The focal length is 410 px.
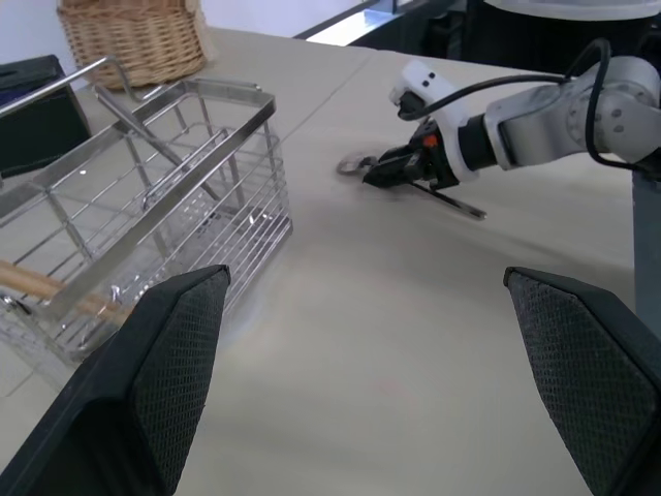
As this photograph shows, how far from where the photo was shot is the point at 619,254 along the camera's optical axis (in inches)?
13.50

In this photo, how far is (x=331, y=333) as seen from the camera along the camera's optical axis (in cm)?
29.9

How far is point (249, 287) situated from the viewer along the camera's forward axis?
330mm

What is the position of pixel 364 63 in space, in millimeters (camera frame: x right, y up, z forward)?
(53, 306, 661)

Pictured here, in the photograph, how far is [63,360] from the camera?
0.197m

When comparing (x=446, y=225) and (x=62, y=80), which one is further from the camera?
(x=446, y=225)

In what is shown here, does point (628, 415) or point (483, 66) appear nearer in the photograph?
point (628, 415)

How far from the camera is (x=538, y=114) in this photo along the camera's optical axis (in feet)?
0.974

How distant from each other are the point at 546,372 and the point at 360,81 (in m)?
0.596

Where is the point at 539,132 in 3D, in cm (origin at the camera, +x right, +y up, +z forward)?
(15.5, 8.9, 30.3)

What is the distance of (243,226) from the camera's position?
30.7 centimetres

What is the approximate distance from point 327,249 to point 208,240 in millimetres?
117

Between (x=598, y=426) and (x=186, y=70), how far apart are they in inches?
26.85

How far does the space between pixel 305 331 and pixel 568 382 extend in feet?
0.771

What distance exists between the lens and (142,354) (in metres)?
0.062

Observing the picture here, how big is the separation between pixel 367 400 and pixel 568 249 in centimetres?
22.2

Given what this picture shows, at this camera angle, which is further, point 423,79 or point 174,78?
point 174,78

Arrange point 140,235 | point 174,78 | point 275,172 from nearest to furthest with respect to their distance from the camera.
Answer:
point 140,235
point 275,172
point 174,78

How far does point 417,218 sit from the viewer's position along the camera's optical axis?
38.4 centimetres

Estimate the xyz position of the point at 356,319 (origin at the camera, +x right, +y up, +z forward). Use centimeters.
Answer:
(1.9, -5.0, 30.6)

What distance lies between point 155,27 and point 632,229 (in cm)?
62.3

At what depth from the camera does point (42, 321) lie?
0.595ft

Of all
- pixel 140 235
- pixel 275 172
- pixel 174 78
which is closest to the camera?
pixel 140 235
